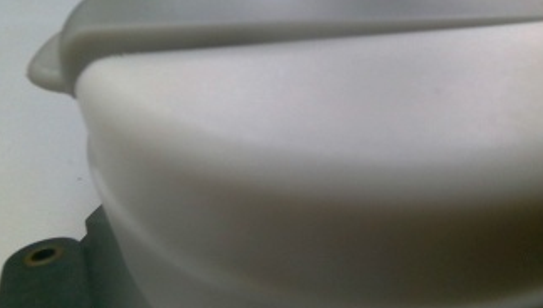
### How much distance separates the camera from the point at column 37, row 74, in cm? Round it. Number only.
30

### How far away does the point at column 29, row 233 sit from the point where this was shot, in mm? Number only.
179

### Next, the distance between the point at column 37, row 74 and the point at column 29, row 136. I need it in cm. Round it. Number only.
9

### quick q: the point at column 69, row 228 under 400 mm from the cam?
yes

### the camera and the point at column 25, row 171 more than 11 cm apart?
yes

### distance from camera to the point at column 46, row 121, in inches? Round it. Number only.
10

